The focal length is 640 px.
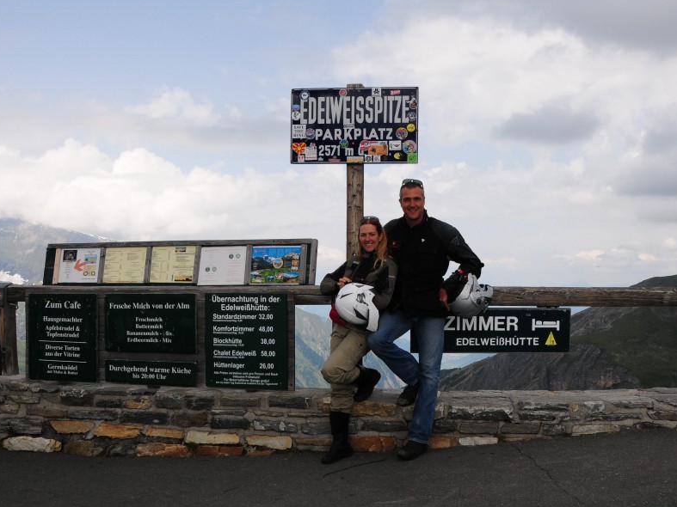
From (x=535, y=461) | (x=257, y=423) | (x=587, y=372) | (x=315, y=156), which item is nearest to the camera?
(x=535, y=461)

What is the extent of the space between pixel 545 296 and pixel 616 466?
174cm

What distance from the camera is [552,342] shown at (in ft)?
20.9

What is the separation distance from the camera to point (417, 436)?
5.72m

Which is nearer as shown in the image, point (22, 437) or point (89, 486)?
point (89, 486)

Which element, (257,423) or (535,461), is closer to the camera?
(535,461)

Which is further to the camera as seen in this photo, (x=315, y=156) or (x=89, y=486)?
(x=315, y=156)

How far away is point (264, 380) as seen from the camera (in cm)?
652

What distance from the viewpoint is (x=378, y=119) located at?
744 cm

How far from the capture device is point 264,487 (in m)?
5.40

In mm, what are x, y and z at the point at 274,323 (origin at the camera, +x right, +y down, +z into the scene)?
(-641, 710, 6524)

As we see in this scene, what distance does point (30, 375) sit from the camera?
7.51 metres

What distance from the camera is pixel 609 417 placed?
238 inches

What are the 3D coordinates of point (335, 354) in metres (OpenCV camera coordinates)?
(-0.03, 0.90, 5.71)

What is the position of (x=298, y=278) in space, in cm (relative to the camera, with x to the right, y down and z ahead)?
(-41, 26, 662)

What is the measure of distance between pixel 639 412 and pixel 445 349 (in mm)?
1973

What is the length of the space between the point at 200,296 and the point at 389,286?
2.32 metres

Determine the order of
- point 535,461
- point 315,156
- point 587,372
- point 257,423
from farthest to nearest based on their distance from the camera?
point 587,372, point 315,156, point 257,423, point 535,461

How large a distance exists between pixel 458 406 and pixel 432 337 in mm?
859

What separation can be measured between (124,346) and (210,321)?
110 cm

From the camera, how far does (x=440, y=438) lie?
6.00 metres

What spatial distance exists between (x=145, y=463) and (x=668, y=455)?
4.85 meters

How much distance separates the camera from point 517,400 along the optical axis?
611 centimetres
